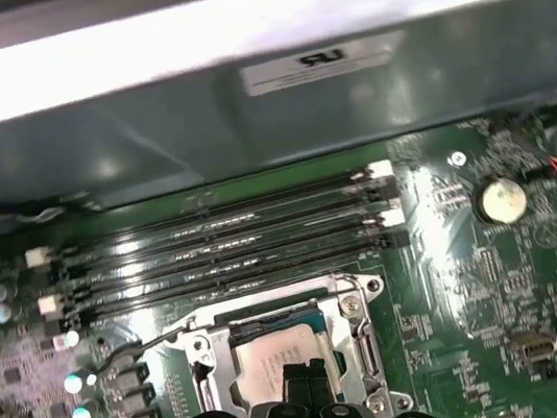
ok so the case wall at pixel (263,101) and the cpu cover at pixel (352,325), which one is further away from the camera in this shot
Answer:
cpu cover
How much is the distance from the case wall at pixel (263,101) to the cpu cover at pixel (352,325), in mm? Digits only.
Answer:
122
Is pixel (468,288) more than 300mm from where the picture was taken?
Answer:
nope
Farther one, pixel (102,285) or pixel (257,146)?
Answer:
pixel (102,285)
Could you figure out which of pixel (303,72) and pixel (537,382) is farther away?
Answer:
pixel (537,382)
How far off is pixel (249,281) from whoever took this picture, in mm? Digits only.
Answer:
186
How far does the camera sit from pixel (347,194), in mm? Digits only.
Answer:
185
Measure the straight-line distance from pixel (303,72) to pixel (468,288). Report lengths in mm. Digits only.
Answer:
149
